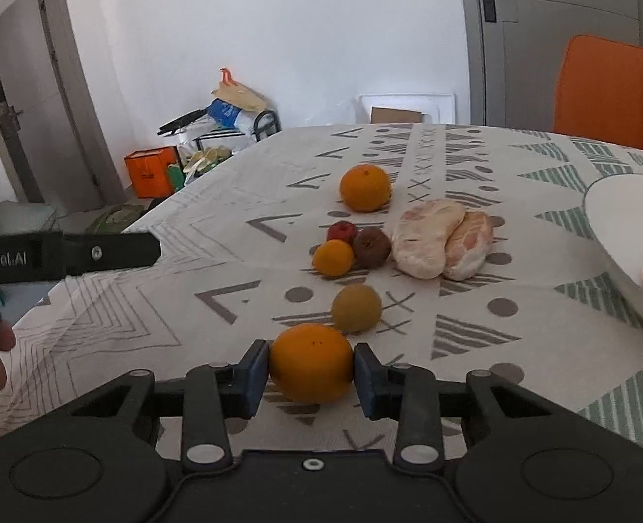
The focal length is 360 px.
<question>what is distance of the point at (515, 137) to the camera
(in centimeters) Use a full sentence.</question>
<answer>The depth of the point at (515, 137) is 40.3 cm.</answer>
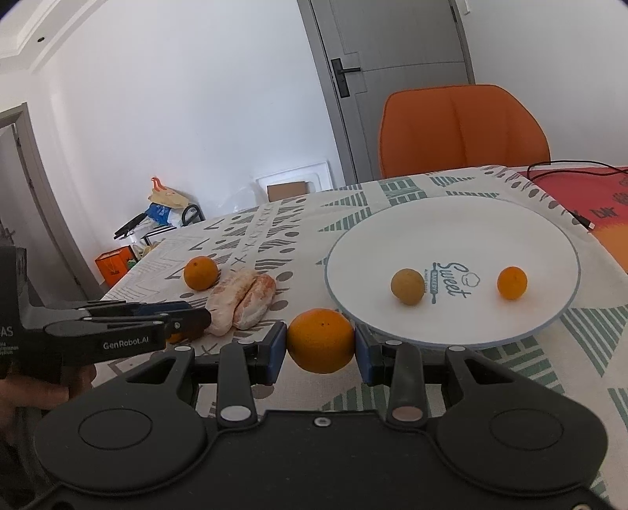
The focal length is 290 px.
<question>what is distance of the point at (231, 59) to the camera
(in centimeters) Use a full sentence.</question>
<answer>The depth of the point at (231, 59) is 136.3 cm.</answer>
